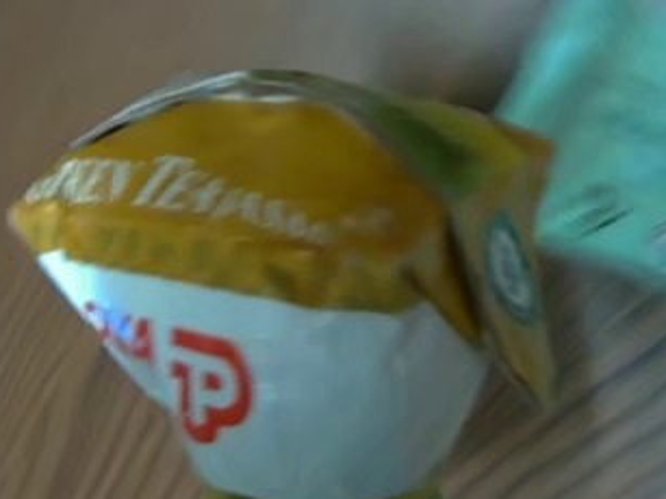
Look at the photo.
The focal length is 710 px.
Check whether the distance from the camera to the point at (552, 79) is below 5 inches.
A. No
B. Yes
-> A
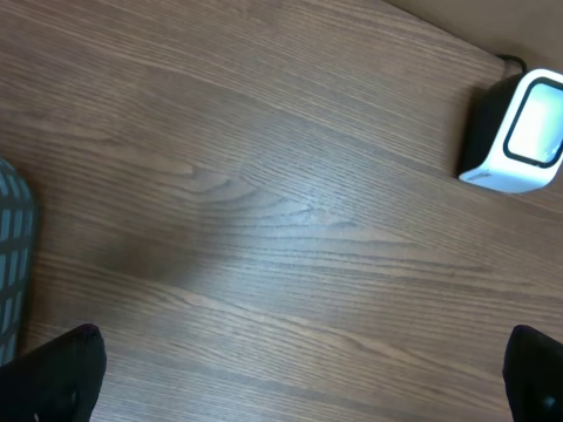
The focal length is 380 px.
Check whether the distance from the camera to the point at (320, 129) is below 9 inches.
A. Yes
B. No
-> B
